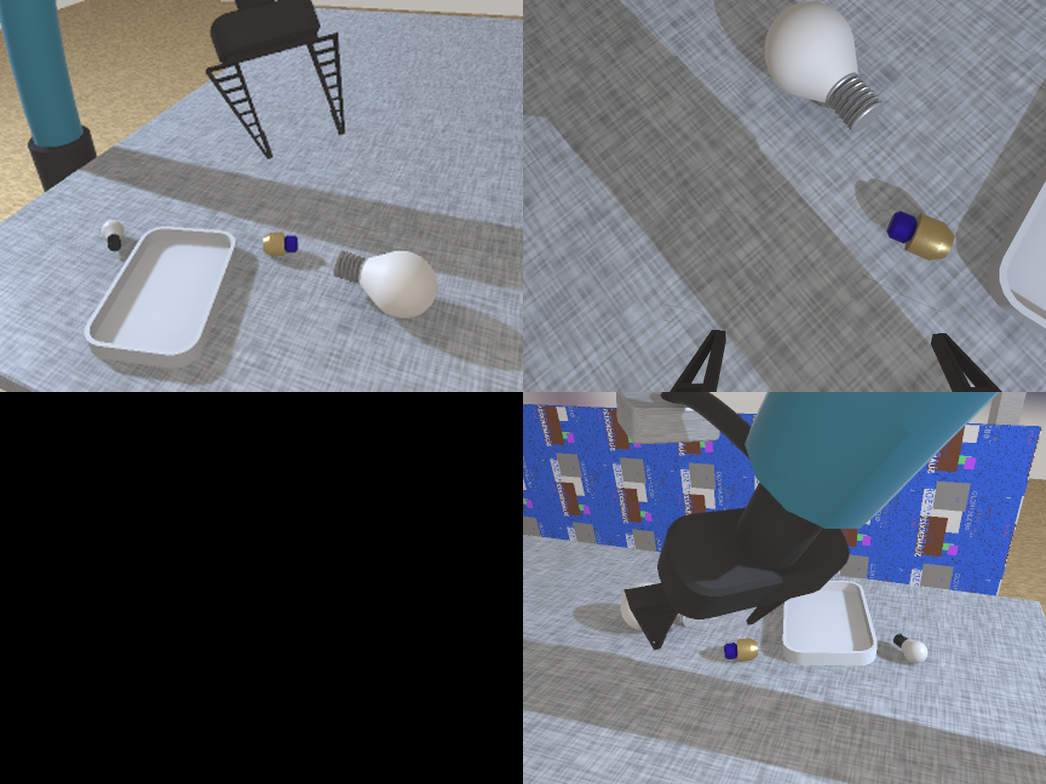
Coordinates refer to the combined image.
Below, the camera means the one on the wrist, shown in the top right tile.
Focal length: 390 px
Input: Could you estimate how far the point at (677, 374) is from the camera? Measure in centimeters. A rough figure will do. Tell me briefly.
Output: Around 23 cm.
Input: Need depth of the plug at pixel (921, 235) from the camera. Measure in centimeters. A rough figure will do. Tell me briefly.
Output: It's about 22 cm away.
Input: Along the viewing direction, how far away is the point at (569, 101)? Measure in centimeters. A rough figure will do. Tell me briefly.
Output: Roughly 29 cm from the viewpoint.
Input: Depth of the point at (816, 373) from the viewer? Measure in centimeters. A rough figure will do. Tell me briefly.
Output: Close to 23 cm.
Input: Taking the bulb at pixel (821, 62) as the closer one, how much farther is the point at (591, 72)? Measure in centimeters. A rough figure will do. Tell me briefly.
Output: Roughly 6 cm.
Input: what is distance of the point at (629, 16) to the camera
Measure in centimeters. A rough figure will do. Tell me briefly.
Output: It's 30 cm away.
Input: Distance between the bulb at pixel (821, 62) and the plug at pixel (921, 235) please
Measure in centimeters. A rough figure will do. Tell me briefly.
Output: 11 cm or so.
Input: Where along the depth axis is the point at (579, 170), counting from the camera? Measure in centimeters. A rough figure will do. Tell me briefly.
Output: Its depth is about 27 cm.
